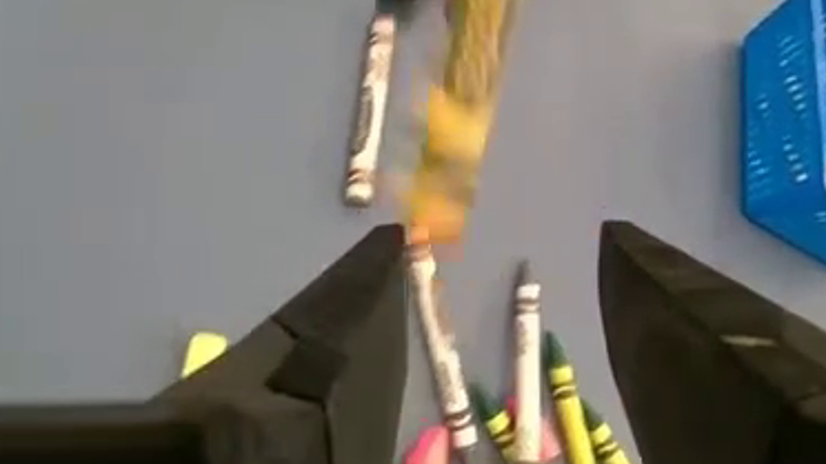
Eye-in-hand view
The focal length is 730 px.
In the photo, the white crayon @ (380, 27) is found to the left of the gripper.
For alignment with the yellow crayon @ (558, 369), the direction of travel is right.
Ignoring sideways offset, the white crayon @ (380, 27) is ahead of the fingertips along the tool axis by 190 mm.
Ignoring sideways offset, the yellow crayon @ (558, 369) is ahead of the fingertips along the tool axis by 135 mm.
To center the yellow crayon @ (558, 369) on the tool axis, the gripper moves 39 mm to the right and 122 mm down.
